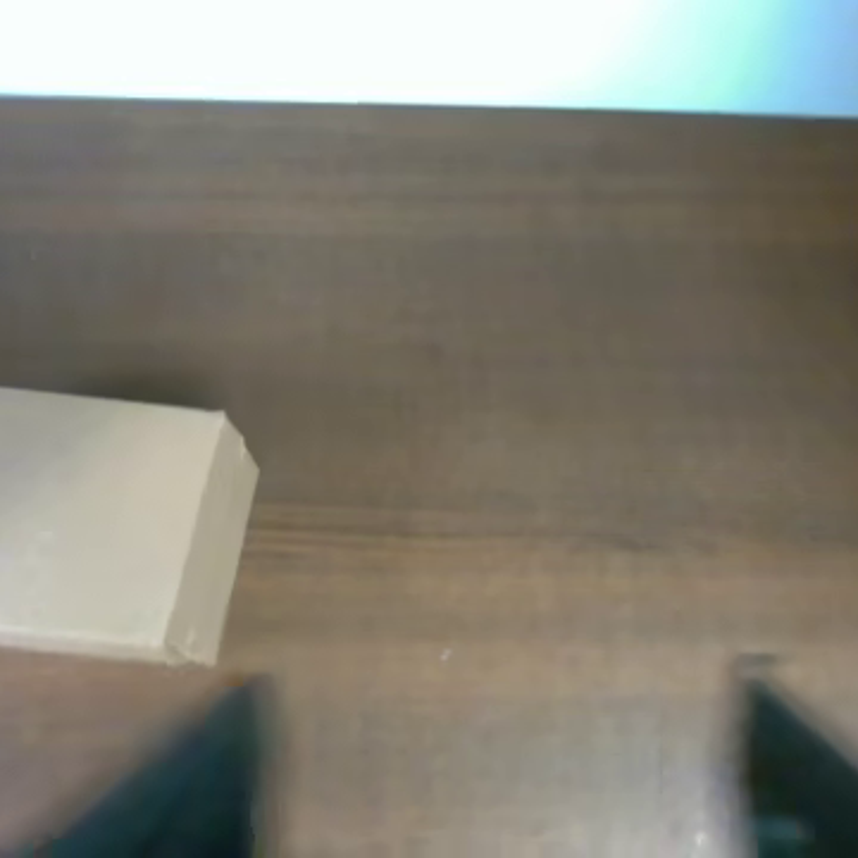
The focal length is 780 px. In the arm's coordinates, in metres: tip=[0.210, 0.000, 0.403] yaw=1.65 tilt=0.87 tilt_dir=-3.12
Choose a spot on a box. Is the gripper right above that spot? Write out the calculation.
Box: at (36, 515)
Spot straight below the gripper: (453, 776)
Gap right in the picture ≈ -0.226 m
Gap up in the picture ≈ 0.121 m
Picture right, in the arm's axes = (cos(yaw), sin(yaw)) = (cos(1.65), sin(1.65)) = (-0.079, 0.997)
Picture up, in the arm's axes = (-sin(yaw), cos(yaw)) = (-0.997, -0.079)
Move = gap right · picture right + gap up · picture up = -0.226 · (-0.079, 0.997) + 0.121 · (-0.997, -0.079) = (-0.103, -0.235) m
Goal = tip + move = (0.210, 0.000) + (-0.103, -0.235) = (0.107, -0.235) m
Distance to move = √((-0.103)² + (-0.235)²) = 0.257 m
Lined up (within 0.02 m)? 0.257 ≥ 0.02, so no
